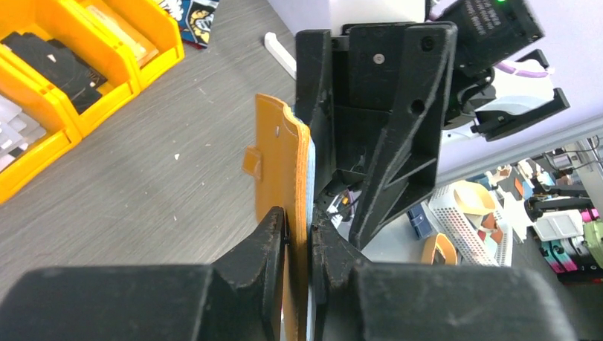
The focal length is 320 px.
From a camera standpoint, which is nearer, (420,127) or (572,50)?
(420,127)

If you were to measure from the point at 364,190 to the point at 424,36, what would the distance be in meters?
0.084

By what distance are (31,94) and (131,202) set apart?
178 millimetres

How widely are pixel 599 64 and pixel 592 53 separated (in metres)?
0.027

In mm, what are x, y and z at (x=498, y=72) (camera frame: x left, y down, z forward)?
(-241, -120, 391)

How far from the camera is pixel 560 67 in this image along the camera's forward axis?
0.665 metres

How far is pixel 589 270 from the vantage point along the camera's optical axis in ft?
13.413

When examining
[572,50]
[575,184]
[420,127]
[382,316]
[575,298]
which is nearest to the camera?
[382,316]

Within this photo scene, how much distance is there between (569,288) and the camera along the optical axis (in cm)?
426.5

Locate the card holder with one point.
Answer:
(281, 160)

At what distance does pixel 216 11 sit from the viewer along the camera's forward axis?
0.718 metres

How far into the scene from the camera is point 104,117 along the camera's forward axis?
0.453 meters

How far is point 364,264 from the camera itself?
0.108 ft

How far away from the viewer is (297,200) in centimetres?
11.3

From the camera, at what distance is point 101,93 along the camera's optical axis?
48.0 cm

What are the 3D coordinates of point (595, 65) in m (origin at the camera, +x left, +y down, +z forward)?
(-0.586, -0.211, 0.639)

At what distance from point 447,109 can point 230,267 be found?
11.08 inches

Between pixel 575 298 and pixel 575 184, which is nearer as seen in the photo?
pixel 575 184
